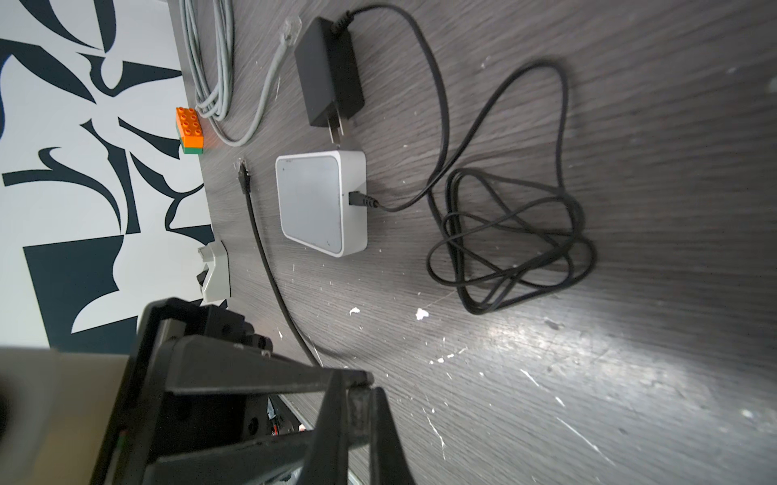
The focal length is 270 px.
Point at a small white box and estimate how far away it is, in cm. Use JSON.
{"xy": [317, 179], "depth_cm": 20.0}
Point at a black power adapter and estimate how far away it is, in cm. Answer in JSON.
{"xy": [325, 56], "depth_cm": 16.5}
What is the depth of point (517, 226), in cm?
12.2
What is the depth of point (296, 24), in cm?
20.6
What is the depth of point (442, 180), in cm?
14.7
